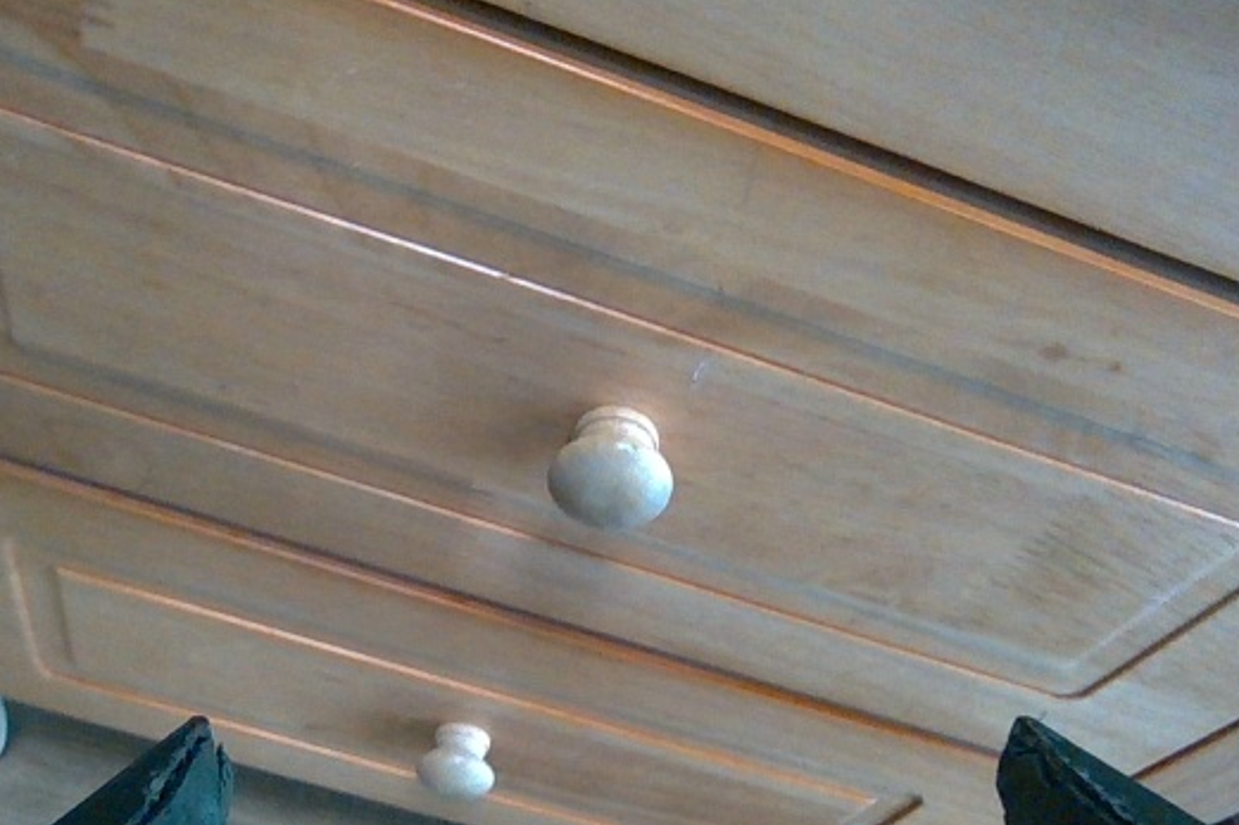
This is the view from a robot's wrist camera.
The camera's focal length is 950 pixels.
The physical width of the knob near (612, 476) comes out to 0.024 m.
The drawer near (89, 602) appears at a camera distance of 0.289 m.
The estimated distance from the drawer near (89, 602) to the knob near (612, 476) is 0.184 m.
